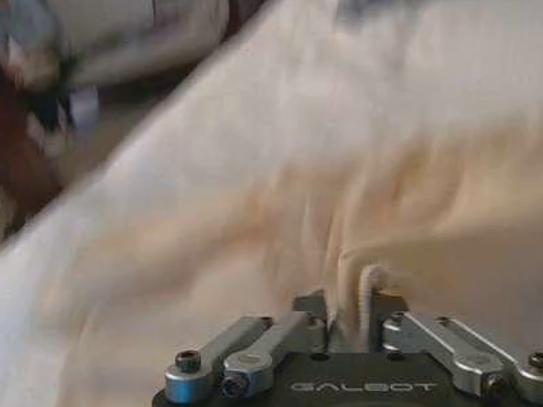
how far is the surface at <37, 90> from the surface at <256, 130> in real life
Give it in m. approx 3.071 meters
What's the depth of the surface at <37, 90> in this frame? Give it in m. Looks like 3.365 meters.
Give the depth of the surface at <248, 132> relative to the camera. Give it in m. It's about 0.709 meters away.
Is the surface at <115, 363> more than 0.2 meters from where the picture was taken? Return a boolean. true
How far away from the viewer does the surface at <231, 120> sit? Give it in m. 0.769 meters, roughly.
